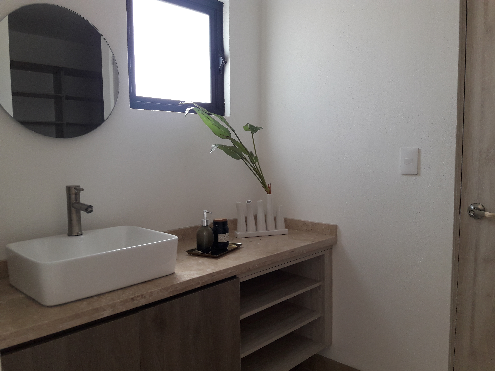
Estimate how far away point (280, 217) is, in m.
2.15
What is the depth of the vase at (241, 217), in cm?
210.4
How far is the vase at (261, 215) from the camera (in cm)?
213.8
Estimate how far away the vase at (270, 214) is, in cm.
215.2
